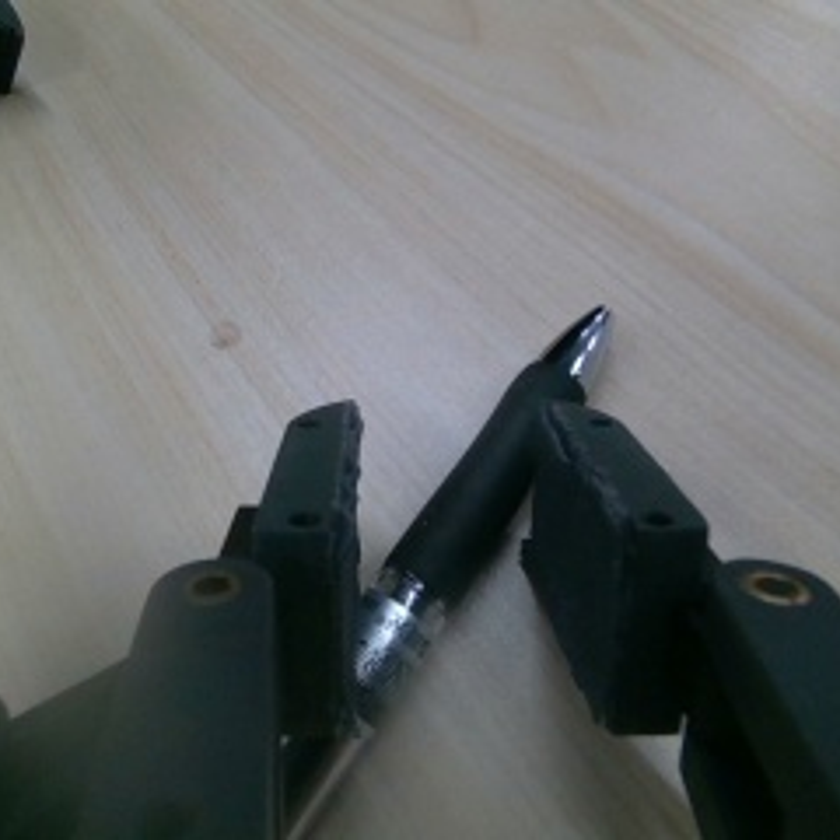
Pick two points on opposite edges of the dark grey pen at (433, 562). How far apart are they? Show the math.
Real span: about 1.2 cm
Opposite edges: (399, 539), (469, 586)
Apparent span = sqrt((469 - 399)^2 + (586 - 539)^2) = 84 px
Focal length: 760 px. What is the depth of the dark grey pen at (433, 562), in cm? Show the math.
Distance = focal length * real span / apparent span = 760 * 1.2 / 84 = 10.9 cm
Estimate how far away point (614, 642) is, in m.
0.07
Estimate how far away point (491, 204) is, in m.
0.15
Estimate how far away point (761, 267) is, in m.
0.13
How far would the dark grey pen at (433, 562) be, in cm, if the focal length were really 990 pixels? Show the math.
Distance = focal length * real span / apparent span = 990 * 1.2 / 84 = 14.1 cm
